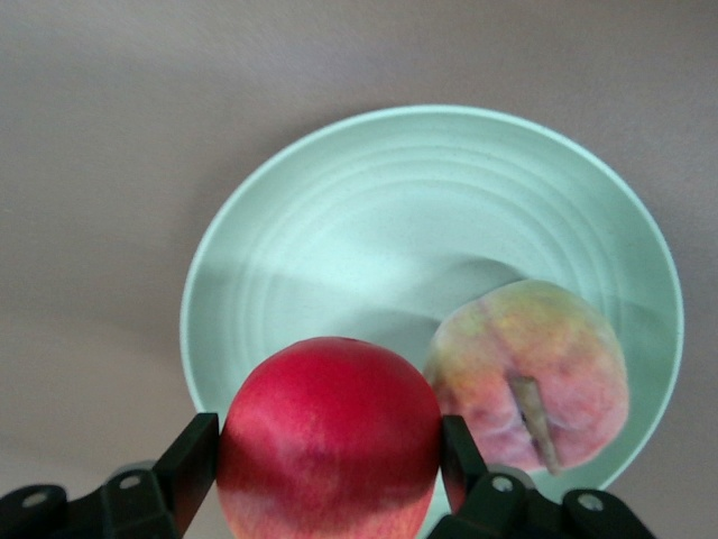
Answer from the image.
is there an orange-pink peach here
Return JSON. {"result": true}
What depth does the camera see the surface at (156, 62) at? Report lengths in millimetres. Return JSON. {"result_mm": 193}
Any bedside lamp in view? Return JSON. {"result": false}
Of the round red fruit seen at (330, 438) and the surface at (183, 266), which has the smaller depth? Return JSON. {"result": "round red fruit seen at (330, 438)"}
